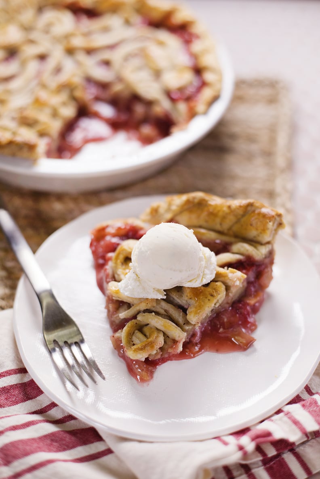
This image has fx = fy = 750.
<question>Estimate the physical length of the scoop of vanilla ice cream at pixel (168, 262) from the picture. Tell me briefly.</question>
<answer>Somewhere around 2.3 inches.</answer>
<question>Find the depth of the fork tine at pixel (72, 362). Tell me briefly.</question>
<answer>The depth is 18.8 inches.</answer>
